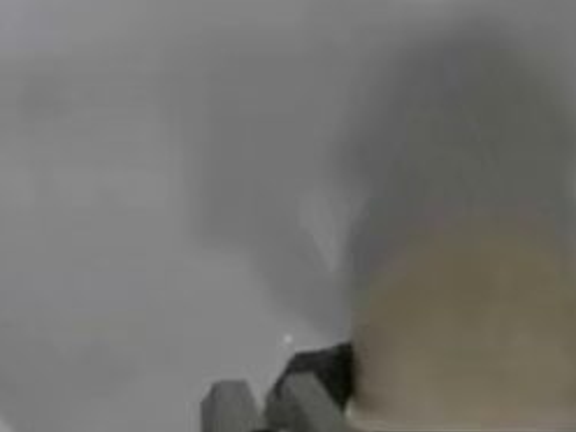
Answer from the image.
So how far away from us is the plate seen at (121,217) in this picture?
251 mm

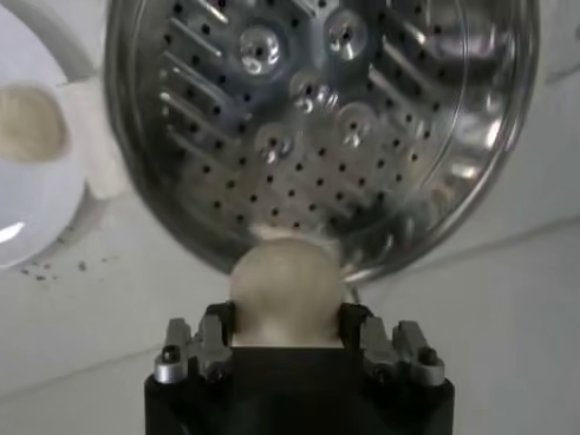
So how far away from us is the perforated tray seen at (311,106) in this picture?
342 mm

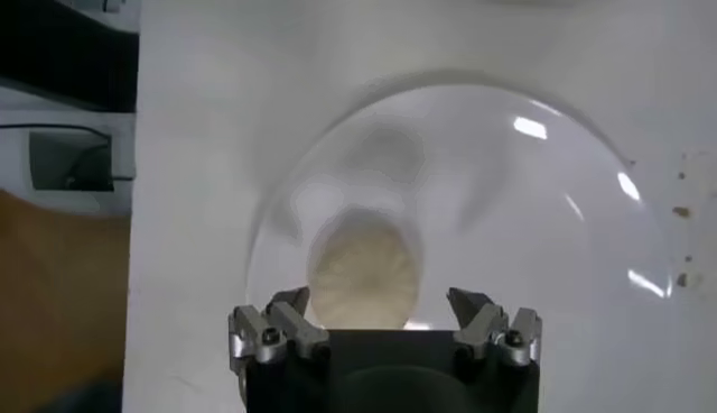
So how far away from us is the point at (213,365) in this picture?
282 mm

